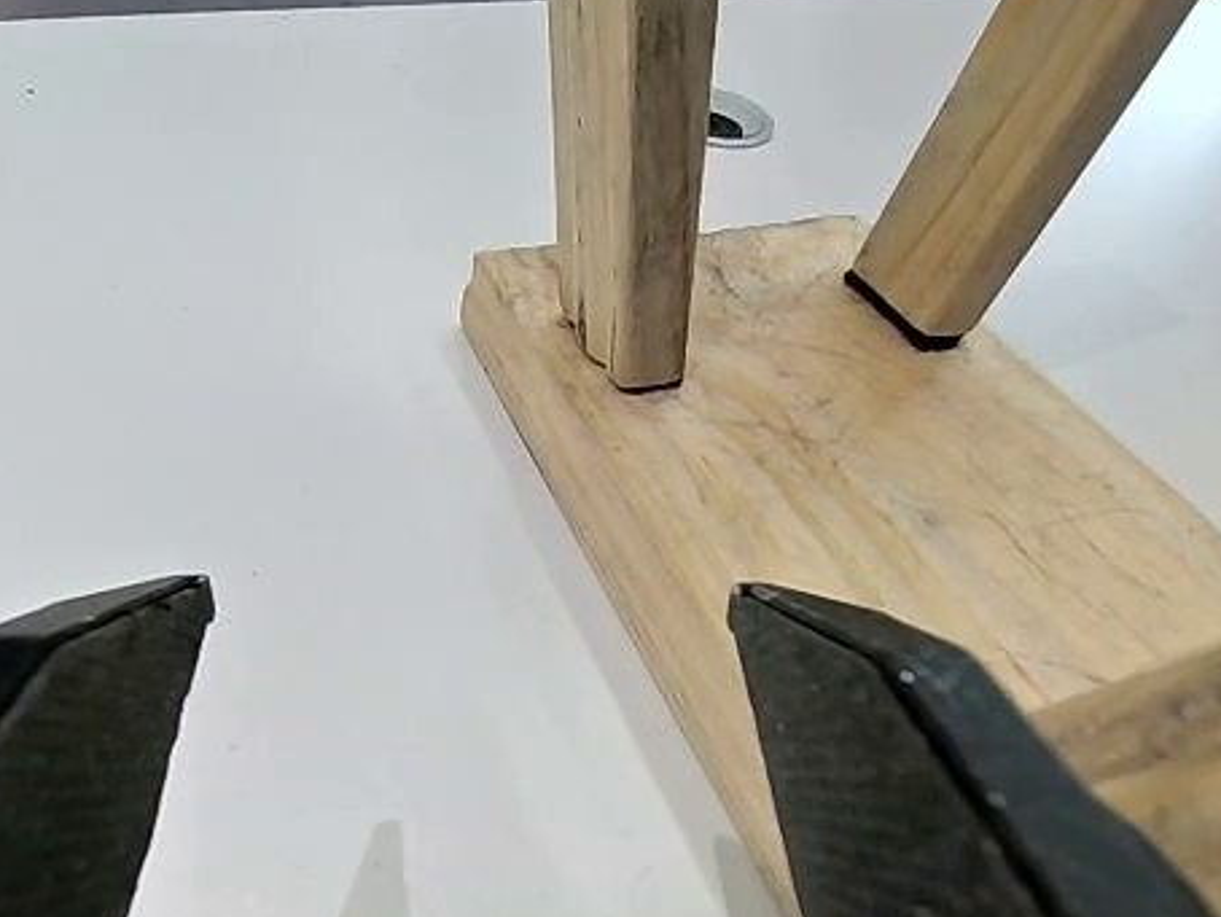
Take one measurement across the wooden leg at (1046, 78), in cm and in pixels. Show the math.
Physical size ≈ 4.1 cm
Edge pixels: (986, 38), (1113, 123)
Size in the image = √((1113 - 986)² + (123 - 38)²) = 153 px
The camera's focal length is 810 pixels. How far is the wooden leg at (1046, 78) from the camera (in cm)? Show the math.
Depth = focal length × physical size / size in the image = 810 × 4.1 / 153 = 21.7 cm
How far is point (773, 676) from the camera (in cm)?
9.2
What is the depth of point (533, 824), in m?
0.162
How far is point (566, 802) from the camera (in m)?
0.166
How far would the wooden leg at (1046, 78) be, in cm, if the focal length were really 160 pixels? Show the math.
Depth = focal length × physical size / size in the image = 160 × 4.1 / 153 = 4.3 cm
